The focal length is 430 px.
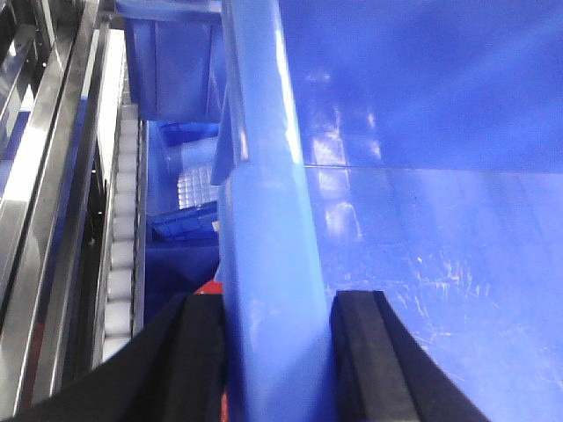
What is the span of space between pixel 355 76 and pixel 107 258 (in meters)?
0.338

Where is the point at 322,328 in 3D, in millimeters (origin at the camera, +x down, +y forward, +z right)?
(28, 91, 11)

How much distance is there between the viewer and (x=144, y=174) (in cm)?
58.8

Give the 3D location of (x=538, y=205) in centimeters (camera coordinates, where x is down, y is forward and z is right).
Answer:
(1.0, 35.3, 21.8)

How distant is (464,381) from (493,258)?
0.314ft

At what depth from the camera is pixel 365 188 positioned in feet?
1.118

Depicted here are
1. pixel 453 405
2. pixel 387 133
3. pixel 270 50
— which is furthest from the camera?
pixel 387 133

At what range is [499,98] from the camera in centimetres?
28.9

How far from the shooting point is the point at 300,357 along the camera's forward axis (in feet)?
0.288

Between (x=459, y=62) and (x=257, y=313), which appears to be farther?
(x=459, y=62)

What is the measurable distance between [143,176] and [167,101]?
10.6cm

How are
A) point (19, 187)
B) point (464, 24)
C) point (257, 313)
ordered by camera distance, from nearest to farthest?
point (257, 313) < point (464, 24) < point (19, 187)

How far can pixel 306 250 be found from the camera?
99 millimetres

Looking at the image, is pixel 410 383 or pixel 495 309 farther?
pixel 495 309

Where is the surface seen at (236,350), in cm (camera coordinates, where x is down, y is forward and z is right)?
(3.3, 9.0, -0.7)

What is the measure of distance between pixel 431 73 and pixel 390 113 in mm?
39

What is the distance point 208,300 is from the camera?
0.101 m

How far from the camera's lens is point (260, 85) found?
0.383ft

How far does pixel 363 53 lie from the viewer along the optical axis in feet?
0.812

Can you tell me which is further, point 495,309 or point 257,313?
point 495,309

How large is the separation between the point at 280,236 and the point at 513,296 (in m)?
0.281

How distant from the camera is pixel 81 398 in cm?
6.8

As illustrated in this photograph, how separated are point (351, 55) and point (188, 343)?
203 millimetres
